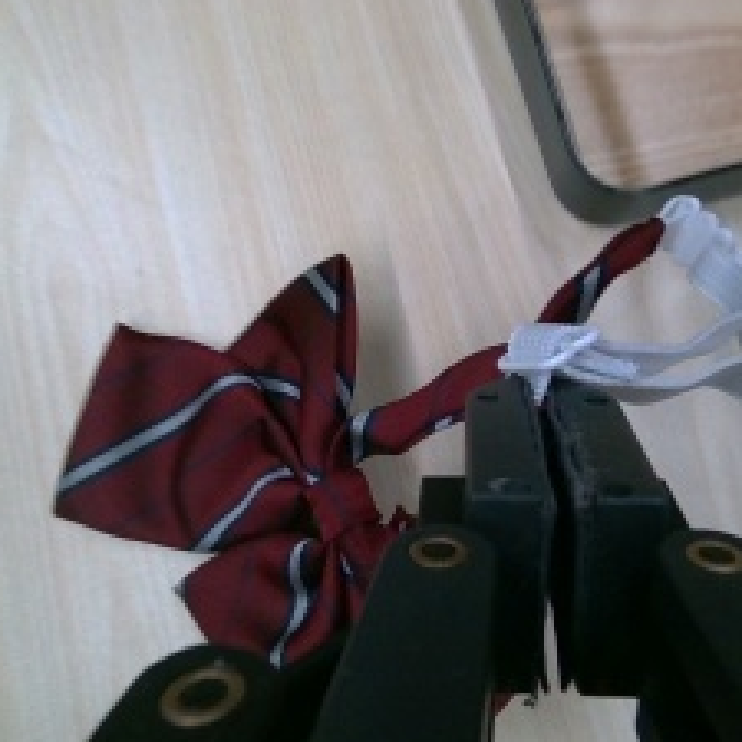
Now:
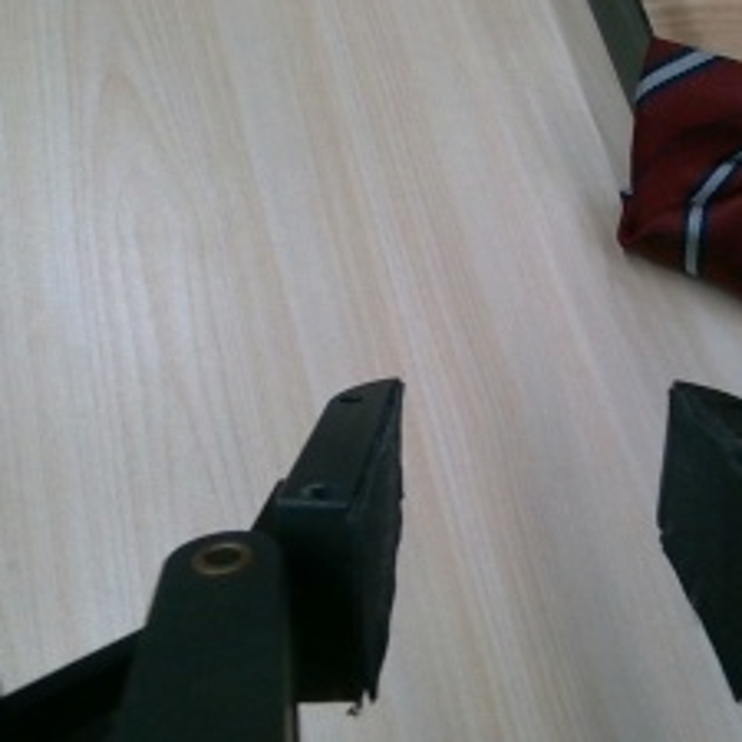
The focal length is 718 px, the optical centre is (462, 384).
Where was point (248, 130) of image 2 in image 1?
[160, 178]
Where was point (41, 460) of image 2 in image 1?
out of view
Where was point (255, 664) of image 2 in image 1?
on the gripper
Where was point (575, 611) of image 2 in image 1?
hidden
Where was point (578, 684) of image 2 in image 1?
hidden
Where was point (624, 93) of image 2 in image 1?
[540, 144]
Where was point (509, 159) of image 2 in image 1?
[421, 213]
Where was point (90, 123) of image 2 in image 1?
[0, 169]
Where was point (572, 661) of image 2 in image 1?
hidden
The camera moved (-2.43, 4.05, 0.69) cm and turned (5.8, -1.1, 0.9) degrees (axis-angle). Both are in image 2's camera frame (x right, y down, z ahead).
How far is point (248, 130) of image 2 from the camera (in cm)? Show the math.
Match in image 1: (160, 178)
Lens distortion: small
Corrected for the turn = (160, 178) rotated by (-5.8, 1.1, -0.9) degrees = (180, 260)
Shift in y = 260 - 130 = 130 px
Pixels from centre = 260 - 384 = -124 px
Depth = (focal length · move down - pixels from centre · move ahead) / shift = (718 · 4.05 - (-124) · 0.69) / 130 = (2907.9 - (-85.56)) / 130 = 2993.46 / 130 = 23.0 cm
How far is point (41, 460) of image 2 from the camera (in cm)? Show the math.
Match in image 1: out of view, so can't triangulate
Depth by eye ≈ 20.1 cm
